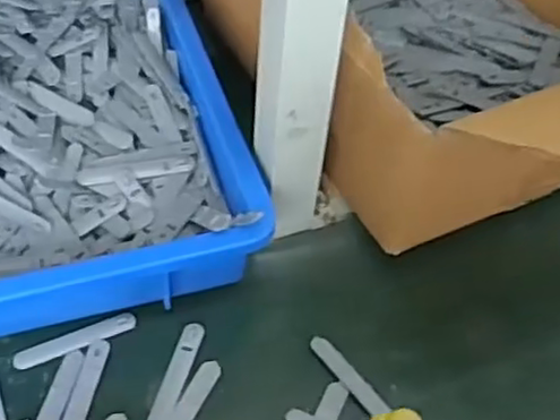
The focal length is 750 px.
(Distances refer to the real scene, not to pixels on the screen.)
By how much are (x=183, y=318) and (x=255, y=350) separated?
6.0 centimetres

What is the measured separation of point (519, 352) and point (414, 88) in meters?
0.251

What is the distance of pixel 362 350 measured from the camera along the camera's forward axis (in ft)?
1.889

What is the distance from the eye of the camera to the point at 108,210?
590mm

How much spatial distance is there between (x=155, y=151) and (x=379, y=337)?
9.28 inches

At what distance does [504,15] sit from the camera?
2.512 feet

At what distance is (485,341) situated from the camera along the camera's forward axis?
23.05 inches

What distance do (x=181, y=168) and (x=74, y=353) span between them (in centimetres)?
17.5

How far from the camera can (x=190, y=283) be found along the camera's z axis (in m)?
0.553

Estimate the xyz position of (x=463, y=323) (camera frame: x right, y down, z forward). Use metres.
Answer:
(0.136, 0.088, 0.588)

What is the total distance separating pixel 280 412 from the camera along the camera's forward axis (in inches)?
20.89

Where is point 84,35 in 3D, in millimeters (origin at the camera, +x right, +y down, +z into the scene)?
(-186, -161, 701)

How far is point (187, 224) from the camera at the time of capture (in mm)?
579

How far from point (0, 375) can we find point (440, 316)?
33.7 centimetres

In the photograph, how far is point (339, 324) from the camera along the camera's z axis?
1.932 feet

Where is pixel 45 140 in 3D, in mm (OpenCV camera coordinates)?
(-201, -58, 627)

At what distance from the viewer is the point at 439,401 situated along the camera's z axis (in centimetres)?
54.7
